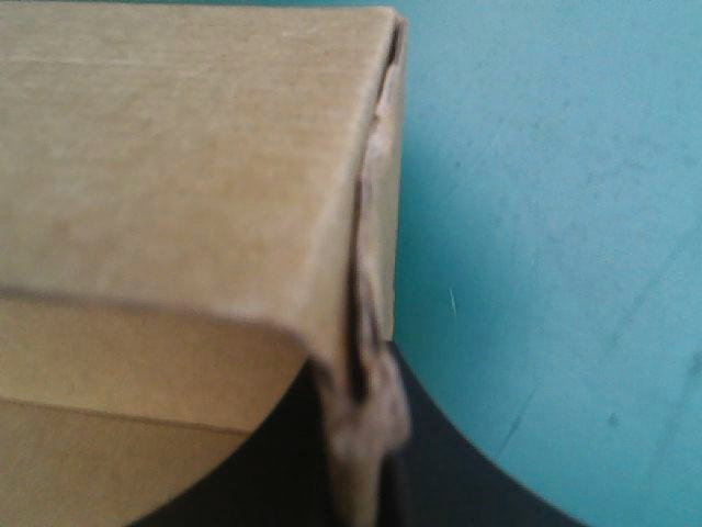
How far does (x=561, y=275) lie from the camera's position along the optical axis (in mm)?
209

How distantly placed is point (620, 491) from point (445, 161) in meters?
0.143

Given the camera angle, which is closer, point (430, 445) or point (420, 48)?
point (430, 445)

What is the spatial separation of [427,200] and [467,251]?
2.6 centimetres

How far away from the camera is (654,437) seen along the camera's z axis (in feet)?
0.675

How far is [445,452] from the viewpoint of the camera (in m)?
0.077

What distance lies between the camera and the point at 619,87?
202mm

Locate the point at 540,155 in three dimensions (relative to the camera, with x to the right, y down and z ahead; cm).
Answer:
(7.3, -3.2, 20.8)

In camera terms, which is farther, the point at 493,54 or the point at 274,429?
the point at 493,54

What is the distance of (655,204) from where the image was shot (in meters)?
0.202

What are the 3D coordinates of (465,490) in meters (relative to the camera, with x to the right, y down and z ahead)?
(0.014, 0.031, 0.067)

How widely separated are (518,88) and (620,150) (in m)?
0.044

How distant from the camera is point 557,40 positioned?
0.673 ft

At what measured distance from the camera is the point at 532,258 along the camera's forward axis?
8.29 inches

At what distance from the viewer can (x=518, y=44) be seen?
0.681ft

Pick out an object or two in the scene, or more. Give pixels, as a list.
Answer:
- wall (188,165)

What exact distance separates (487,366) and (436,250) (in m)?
0.050

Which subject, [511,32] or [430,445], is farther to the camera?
[511,32]
